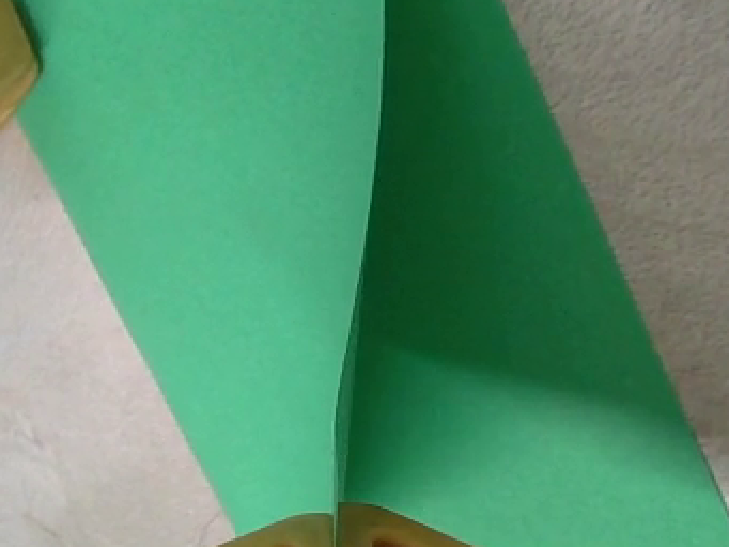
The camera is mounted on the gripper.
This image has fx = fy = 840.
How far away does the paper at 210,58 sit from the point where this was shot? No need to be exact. 11 centimeters
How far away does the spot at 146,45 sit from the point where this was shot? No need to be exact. 12 centimeters
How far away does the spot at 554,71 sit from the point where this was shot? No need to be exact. 8 centimeters
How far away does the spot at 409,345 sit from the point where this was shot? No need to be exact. 11 centimeters
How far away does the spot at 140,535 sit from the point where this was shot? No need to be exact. 20 centimeters
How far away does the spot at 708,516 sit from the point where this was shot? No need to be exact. 10 centimeters
